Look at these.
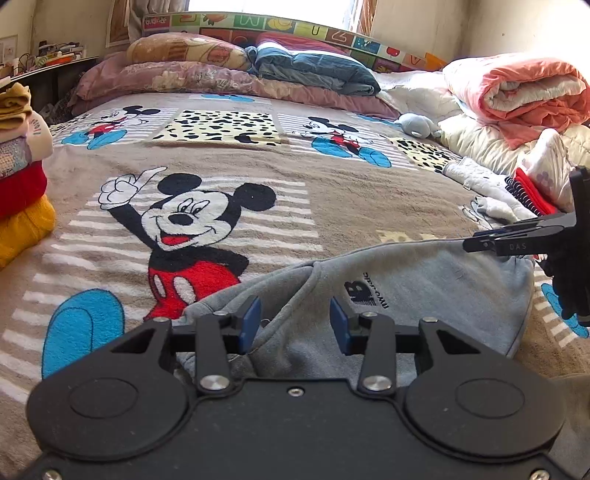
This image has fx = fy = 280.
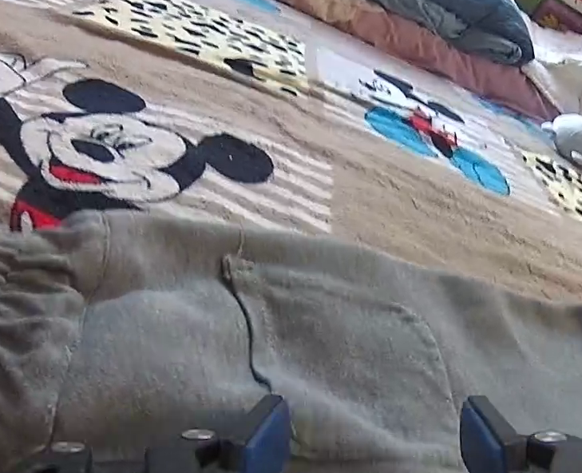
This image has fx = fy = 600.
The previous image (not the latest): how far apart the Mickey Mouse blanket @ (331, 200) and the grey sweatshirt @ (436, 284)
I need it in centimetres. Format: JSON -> {"value_cm": 18.0}
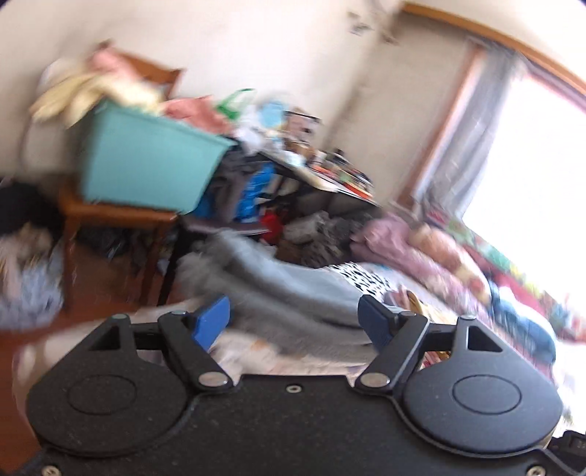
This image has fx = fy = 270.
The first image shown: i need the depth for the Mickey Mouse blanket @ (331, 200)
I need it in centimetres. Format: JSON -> {"value_cm": 37.4}
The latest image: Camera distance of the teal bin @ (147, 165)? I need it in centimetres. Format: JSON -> {"value_cm": 70.3}
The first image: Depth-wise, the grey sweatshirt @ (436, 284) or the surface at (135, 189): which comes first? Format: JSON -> {"value": "grey sweatshirt @ (436, 284)"}
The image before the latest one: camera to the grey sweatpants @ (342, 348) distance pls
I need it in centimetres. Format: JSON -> {"value_cm": 22.8}
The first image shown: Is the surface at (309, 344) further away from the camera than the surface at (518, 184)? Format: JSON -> {"value": false}
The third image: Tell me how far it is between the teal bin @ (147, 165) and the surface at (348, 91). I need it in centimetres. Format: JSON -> {"value_cm": 178.9}
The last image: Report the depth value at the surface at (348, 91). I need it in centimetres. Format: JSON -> {"value_cm": 194.4}
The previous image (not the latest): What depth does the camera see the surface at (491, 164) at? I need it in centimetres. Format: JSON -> {"value_cm": 70.0}
